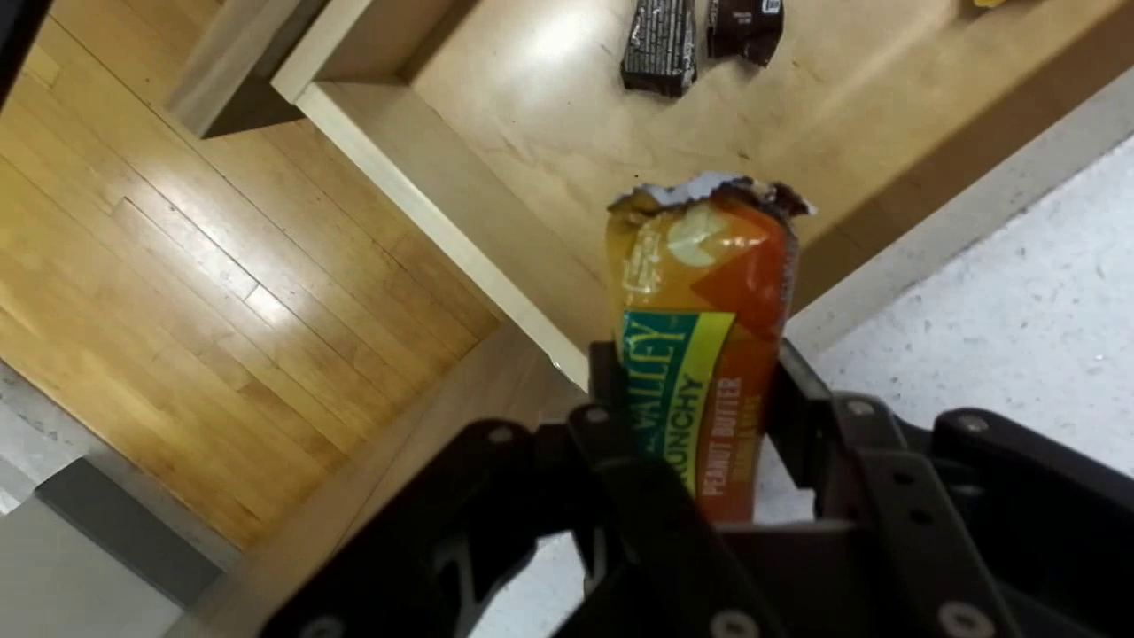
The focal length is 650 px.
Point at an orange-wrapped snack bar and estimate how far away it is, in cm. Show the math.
Location: (700, 355)
Opposite edges: (615, 325), (776, 358)
Span in pixels = sqrt((776 - 615)**2 + (358 - 325)**2) = 164 px
Real span ~ 3.7 cm
Depth = focal length * real span / span in pixels = 650 * 3.7 / 164 = 14.7 cm
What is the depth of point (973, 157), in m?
0.317
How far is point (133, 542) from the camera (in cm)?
141.3
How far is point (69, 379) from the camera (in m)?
1.372
